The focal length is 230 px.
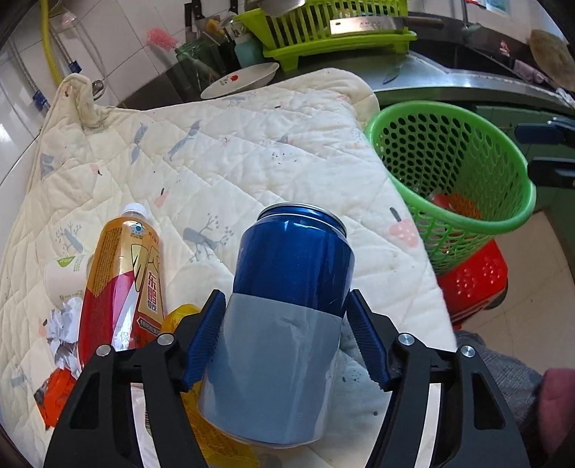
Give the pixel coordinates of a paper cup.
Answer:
(63, 272)

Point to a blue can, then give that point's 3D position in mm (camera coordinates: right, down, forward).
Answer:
[285,315], at (-1, 32, 85)

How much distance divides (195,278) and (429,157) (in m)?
0.446

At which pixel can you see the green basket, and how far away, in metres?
(451, 172), 0.363 metres

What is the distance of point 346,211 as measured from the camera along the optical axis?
0.176 metres

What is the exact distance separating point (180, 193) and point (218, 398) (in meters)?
0.234

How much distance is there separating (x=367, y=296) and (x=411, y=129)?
34.0cm

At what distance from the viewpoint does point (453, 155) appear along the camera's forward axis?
0.335 m

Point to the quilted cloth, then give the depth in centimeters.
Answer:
(225, 142), 28.2 centimeters

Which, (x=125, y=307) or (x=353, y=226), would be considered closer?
(x=125, y=307)

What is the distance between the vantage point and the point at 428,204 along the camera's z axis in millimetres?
198

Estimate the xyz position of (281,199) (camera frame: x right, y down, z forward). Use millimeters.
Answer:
(-6, -31, 200)

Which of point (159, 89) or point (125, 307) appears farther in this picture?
point (159, 89)

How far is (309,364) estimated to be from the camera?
7.9 centimetres

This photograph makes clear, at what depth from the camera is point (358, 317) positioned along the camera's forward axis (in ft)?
0.313

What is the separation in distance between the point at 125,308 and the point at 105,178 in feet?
0.983

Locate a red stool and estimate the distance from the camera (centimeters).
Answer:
(473, 285), 34.7 centimeters

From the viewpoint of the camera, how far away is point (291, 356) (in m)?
0.079

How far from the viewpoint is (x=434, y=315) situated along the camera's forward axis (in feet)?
0.385

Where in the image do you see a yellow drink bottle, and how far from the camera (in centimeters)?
[124,276], 13.0 centimeters

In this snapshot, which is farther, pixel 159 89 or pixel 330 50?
pixel 159 89

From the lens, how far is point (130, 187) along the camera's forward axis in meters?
0.297

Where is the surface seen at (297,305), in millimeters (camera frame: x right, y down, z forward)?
(4, 28, 87)
